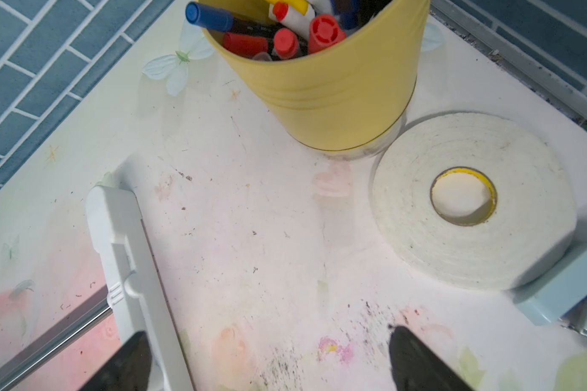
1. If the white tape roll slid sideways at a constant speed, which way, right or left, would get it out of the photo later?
left
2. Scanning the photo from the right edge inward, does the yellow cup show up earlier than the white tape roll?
no
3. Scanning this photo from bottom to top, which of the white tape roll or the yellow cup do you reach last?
the yellow cup
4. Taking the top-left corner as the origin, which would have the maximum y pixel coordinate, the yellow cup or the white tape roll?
the white tape roll
